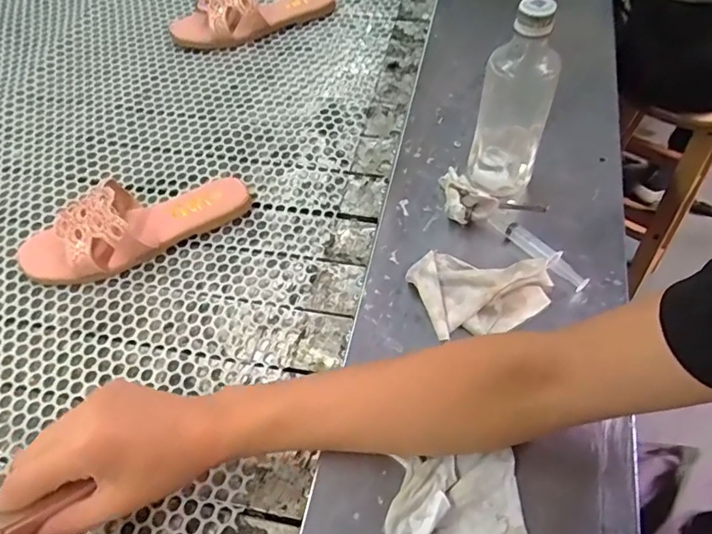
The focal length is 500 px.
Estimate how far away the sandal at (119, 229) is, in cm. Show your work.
Edges: (28, 277), (239, 178)
True span ≈ 24.6 cm
Apparent span = sqrt((239 - 28)^2 + (277 - 178)^2) = 233 px
Depth = focal length * true span / apparent span = 500 * 24.6 / 233 = 52.8 cm
